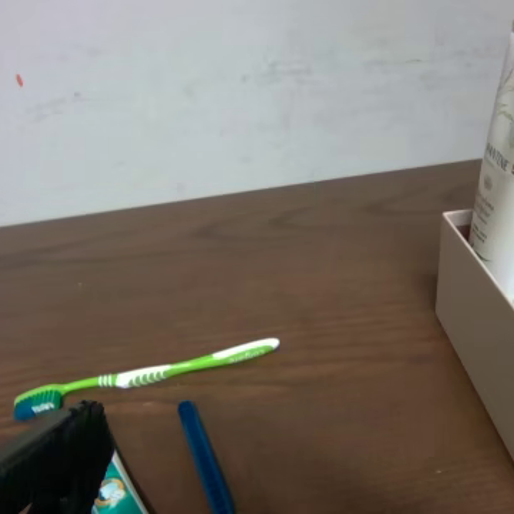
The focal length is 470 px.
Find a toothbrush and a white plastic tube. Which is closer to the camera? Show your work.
Toothbrush: pixel (39, 400), depth: about 31.4 cm
White plastic tube: pixel (511, 207), depth: about 26.3 cm
Compare the depths: 26.3 < 31.4
Closer to the camera: white plastic tube
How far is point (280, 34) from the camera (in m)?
0.525
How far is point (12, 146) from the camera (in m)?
0.535
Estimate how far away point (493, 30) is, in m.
0.562
